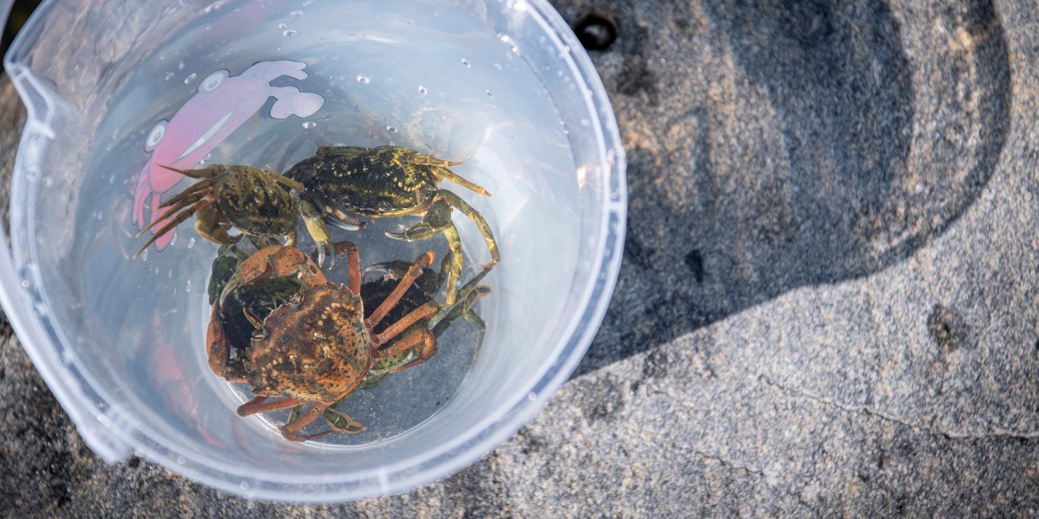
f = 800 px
What would you say the width of the green shore crab seen at 315,335 is? Round it. Don't use digits. ten centimetres
What's the distance to the green shore crab seen at 315,335 from the camera position? Round it. Don't use digits. thirty-two centimetres
how long the dark green mottled shell seen at 369,180 is? Round it. Don't use digits. seven centimetres
Is the orange speckled shell seen at 311,347's width bigger than 3 centimetres? yep
For this image, determine the depth of the dark green mottled shell seen at 369,180. Round it. Don't use digits. thirty-five centimetres
